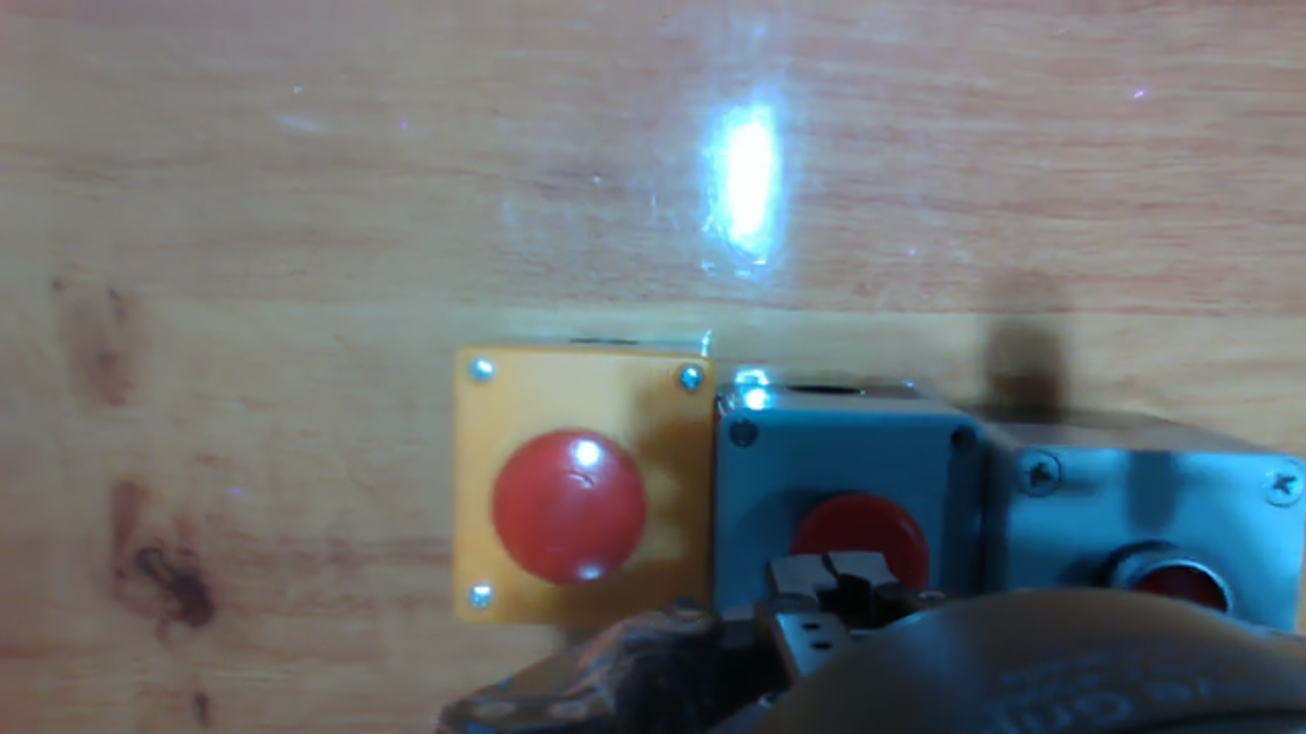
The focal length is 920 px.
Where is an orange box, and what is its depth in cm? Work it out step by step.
Pixel: (537, 390)
Opposite edges: (583, 347), (583, 626)
Apparent size = 626 - 347 = 279 px
Actual size: about 7.9 cm
Depth = focal length * actual size / apparent size = 920 * 7.9 / 279 = 26.1 cm
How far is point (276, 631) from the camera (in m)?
0.334
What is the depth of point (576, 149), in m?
0.310
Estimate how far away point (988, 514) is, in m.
0.244
